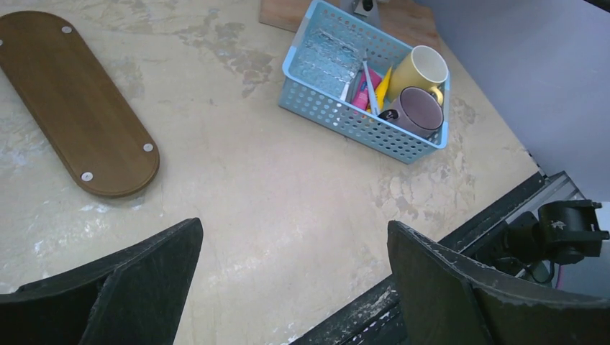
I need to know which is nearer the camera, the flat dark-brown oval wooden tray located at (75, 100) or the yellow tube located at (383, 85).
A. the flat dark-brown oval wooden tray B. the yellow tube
A
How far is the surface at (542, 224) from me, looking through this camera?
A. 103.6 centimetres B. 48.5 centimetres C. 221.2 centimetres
B
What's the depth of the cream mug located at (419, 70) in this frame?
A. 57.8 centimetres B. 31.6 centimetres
A
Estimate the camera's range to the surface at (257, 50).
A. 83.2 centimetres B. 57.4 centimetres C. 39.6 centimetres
B
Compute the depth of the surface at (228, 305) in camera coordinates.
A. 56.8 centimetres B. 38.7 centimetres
B
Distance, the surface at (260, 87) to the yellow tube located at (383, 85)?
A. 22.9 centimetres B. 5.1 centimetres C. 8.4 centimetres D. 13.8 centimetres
A
